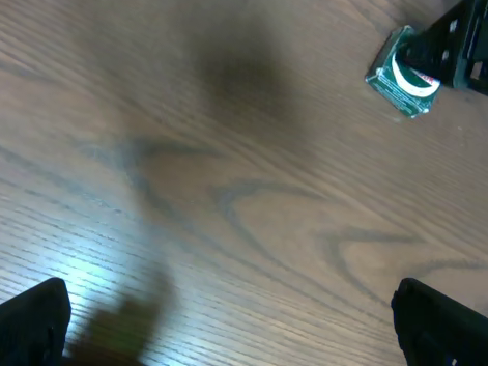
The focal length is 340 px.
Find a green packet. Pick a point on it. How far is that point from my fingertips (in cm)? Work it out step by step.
Where the fingertips would meet: at (224, 299), depth ≈ 9.5 cm
Green packet: at (402, 84), depth ≈ 31.1 cm
Forward = object depth - fingertip depth = 31.1 - 9.5 = 21.6 cm
Right of the fingertips ≈ 16.4 cm
Down from the fingertips ≈ -12.3 cm
Total distance = √(forward² + right² + down²) = √(21.6² + 16.4² + (-12.3)²) = 29.8 cm
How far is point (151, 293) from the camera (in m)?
0.267
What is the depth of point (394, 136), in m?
0.335
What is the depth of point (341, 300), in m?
0.310
